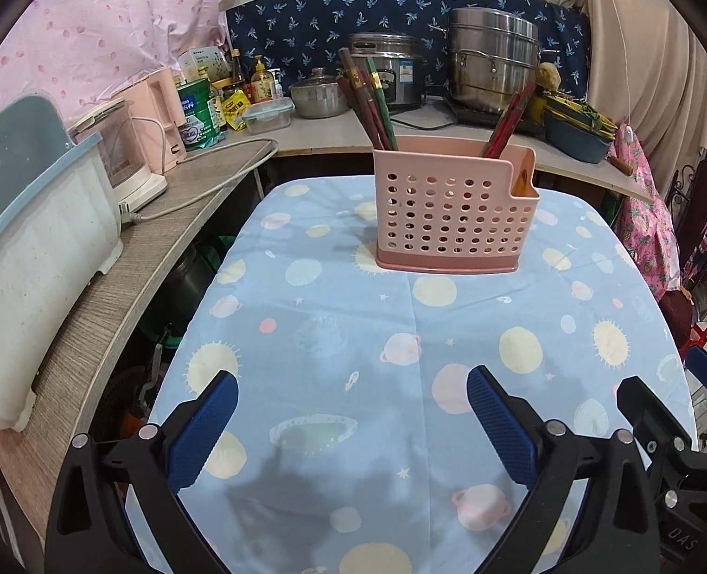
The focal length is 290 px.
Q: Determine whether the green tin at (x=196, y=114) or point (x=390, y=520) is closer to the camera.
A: Point (x=390, y=520).
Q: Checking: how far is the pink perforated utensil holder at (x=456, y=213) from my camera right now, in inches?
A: 10.8 in.
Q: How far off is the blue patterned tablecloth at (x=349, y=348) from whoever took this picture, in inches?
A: 10.8 in.
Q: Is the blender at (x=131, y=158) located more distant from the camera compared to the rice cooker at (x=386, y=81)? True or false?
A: False.
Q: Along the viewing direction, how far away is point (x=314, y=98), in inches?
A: 26.9 in.
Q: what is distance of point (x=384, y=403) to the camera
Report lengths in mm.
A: 232 mm.
